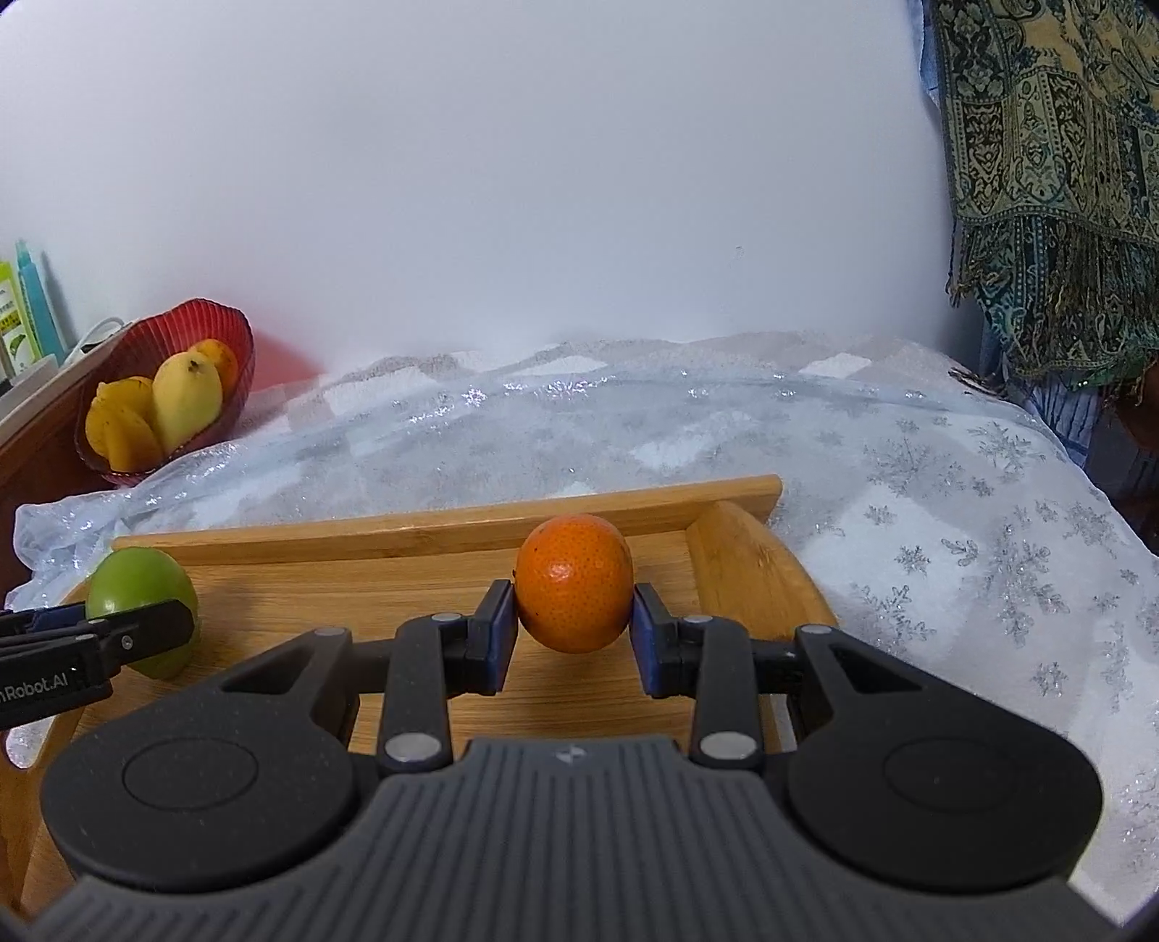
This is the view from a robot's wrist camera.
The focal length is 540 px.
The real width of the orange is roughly 29 millimetres.
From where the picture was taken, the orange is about 125 millimetres away.
